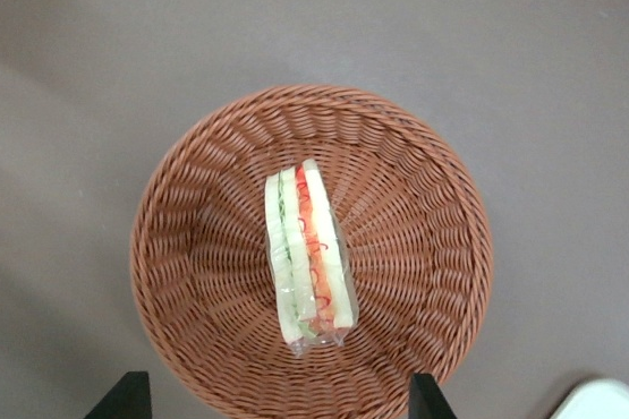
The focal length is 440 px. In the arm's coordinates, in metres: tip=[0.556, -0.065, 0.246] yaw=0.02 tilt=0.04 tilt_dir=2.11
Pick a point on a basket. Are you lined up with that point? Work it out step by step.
Basket: at (201, 301)
Spot straight below the gripper: (300, 292)
Error right in the image ≈ -0.099 m
Error up in the image ≈ -0.035 m
Image right, in the arm's axes = (cos(yaw), sin(yaw)) = (cos(0.02), sin(0.02)) = (1.000, 0.020)
Image up, in the arm's axes = (-sin(yaw), cos(yaw)) = (-0.020, 1.000)
Move = error right × image right + error up × image up = -0.099 × (1.000, 0.020) + (-0.035) × (-0.020, 1.000) = (-0.098, -0.037) m
Target = tip + move = (0.556, -0.065) + (-0.098, -0.037) = (0.458, -0.102) m
Distance to move = √((-0.098)² + (-0.037)²) = 0.105 m
Lined up (within 0.02 m)? 0.105 ≥ 0.02, so no
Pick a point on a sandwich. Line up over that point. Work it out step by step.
Sandwich: at (309, 254)
Spot straight below the gripper: (300, 292)
Error right in the image ≈ 0.005 m
Error up in the image ≈ 0.023 m
Image right, in the arm's axes = (cos(yaw), sin(yaw)) = (cos(0.02), sin(0.02)) = (1.000, 0.020)
Image up, in the arm's axes = (-sin(yaw), cos(yaw)) = (-0.020, 1.000)
Move = error right × image right + error up × image up = 0.005 × (1.000, 0.020) + 0.023 × (-0.020, 1.000) = (0.005, 0.023) m
Target = tip + move = (0.556, -0.065) + (0.005, 0.023) = (0.561, -0.042) m
Distance to move = √(0.005² + 0.023²) = 0.024 m
Lined up already (within 0.02 m)? 0.024 ≥ 0.02, so no
